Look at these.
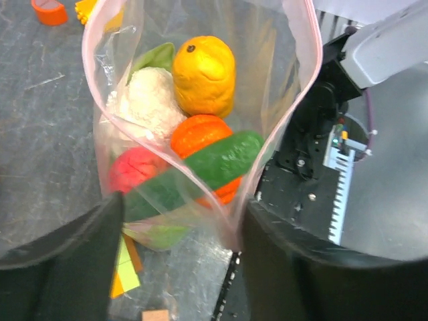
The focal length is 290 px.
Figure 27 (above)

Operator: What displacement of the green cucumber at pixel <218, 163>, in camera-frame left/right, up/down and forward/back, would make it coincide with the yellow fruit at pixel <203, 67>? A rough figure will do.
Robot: left by 6mm, up by 73mm, forward by 43mm
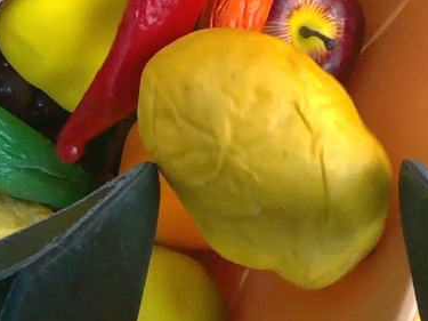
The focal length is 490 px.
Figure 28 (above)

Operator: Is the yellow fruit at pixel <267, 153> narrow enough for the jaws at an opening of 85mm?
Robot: yes
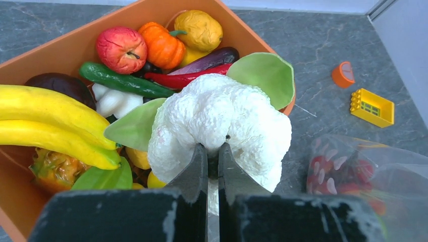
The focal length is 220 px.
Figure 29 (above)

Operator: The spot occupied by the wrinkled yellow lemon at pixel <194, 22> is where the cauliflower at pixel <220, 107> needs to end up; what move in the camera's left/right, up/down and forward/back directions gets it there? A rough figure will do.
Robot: left by 40mm, up by 151mm, forward by 207mm
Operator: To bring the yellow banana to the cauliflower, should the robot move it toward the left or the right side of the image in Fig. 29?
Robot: right
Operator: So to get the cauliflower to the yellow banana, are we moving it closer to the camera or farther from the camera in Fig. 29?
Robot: farther
